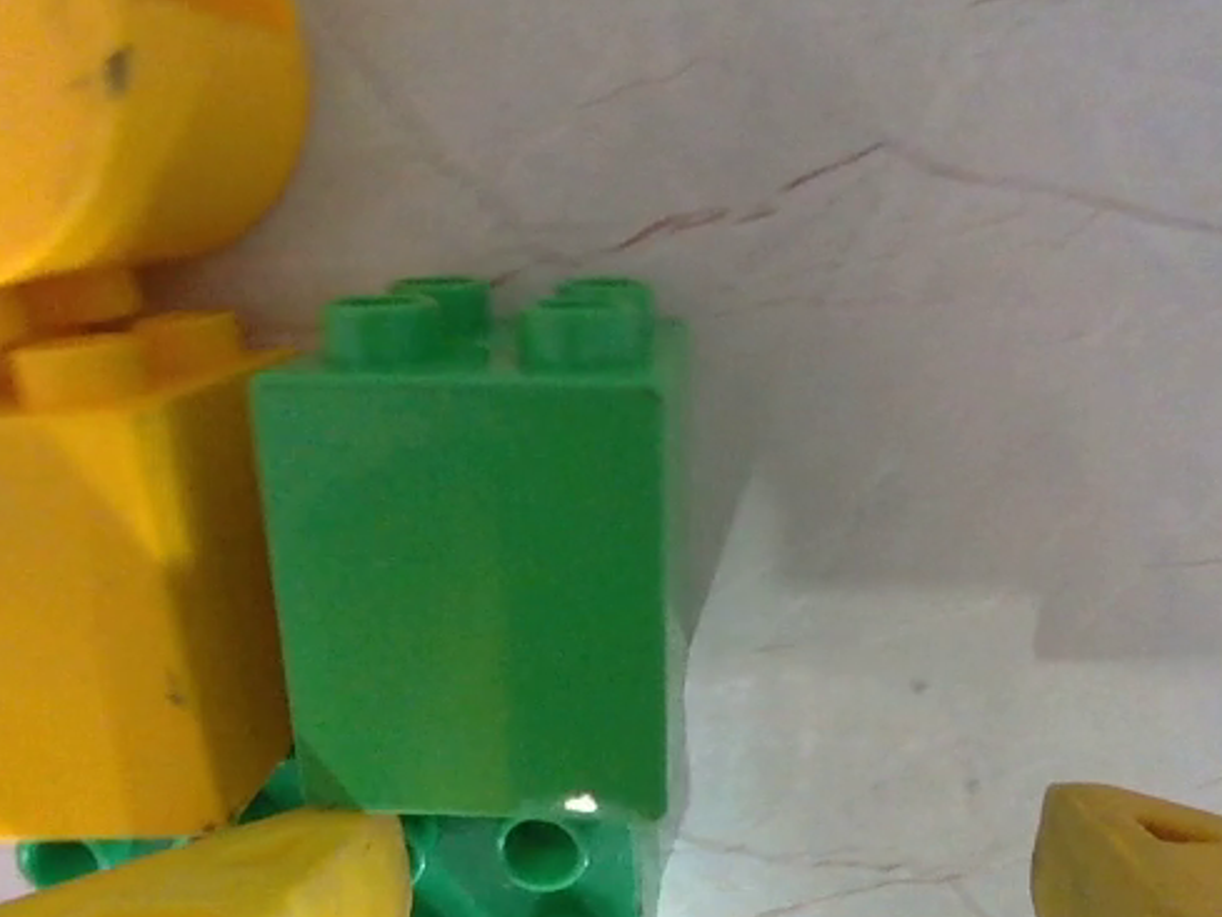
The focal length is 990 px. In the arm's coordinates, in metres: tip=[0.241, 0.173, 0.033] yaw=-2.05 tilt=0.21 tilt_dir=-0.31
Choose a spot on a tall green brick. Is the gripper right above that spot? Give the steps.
Tall green brick: at (478, 558)
Going straight down, the gripper lands at: (724, 722)
Error right in the picture: about -0.018 m
Error up in the picture: about 0.031 m
Picture right, in the arm's axes = (cos(yaw), sin(yaw)) = (cos(-2.05), sin(-2.05)) = (-0.461, -0.887)
Picture up, in the arm's axes = (-sin(yaw), cos(yaw)) = (0.887, -0.461)
Move = error right * picture right + error up * picture up = -0.018 * (-0.461, -0.887) + 0.031 * (0.887, -0.461) = (0.036, 0.002) m
Target = tip + move = (0.241, 0.173) + (0.036, 0.002) = (0.277, 0.175) m
Length of the move = sqrt(0.036^2 + 0.002^2) = 0.036 m
Lined up (within 0.02 m)? 0.036 >= 0.02, so no
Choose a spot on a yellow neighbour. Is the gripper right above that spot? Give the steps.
Yellow neighbour: at (63, 593)
Going straight down, the gripper lands at: (724, 722)
Error right in the picture: about -0.053 m
Error up in the picture: about 0.028 m
Picture right, in the arm's axes = (cos(yaw), sin(yaw)) = (cos(-2.05), sin(-2.05)) = (-0.461, -0.887)
Picture up, in the arm's axes = (-sin(yaw), cos(yaw)) = (0.887, -0.461)
Move = error right * picture right + error up * picture up = -0.053 * (-0.461, -0.887) + 0.028 * (0.887, -0.461) = (0.049, 0.034) m
Target = tip + move = (0.241, 0.173) + (0.049, 0.034) = (0.290, 0.207) m
Length of the move = sqrt(0.049^2 + 0.034^2) = 0.060 m
Lined up (within 0.02 m)? 0.060 >= 0.02, so no
